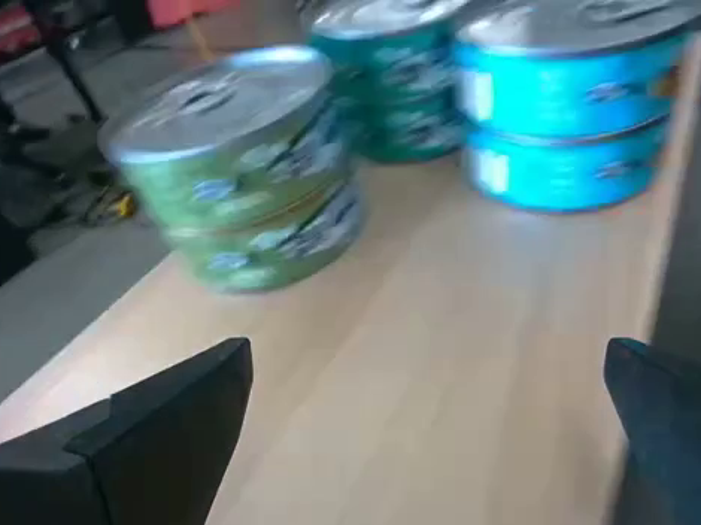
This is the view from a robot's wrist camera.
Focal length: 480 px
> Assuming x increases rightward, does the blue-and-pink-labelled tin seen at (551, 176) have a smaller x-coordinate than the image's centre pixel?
No
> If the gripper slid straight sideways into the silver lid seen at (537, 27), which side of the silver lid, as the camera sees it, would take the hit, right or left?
Left
